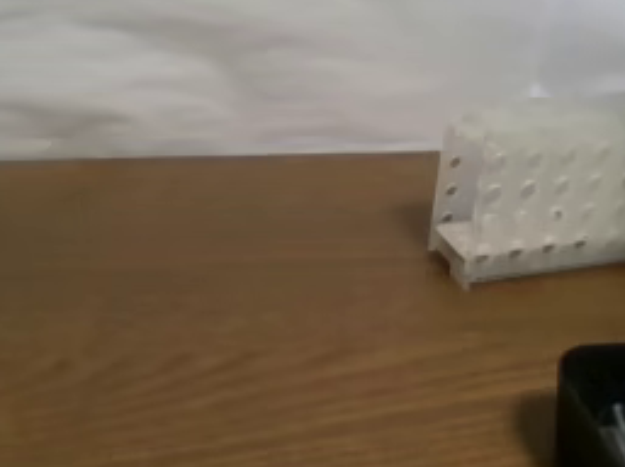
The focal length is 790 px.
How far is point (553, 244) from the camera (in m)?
0.474
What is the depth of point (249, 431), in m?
0.364
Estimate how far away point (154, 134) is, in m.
0.625
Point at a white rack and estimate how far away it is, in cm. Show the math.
Location: (584, 181)
Edge pixels: (578, 100), (600, 264)
Span in pixels = √((600 − 578)² + (264 − 100)²) = 165 px
Actual span ≈ 10.1 cm
Depth = focal length × actual span ÷ span in pixels = 790 × 10.1 ÷ 165 = 48.4 cm
